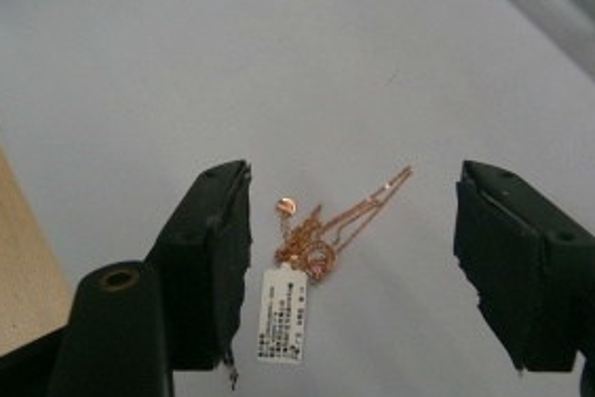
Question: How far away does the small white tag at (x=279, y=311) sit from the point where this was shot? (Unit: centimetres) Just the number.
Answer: 15.8

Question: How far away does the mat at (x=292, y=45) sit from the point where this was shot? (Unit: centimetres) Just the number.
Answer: 19.1

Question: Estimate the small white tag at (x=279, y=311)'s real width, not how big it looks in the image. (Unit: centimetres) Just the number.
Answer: 1.5

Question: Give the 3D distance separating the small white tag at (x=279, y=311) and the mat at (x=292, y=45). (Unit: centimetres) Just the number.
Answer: 10.6

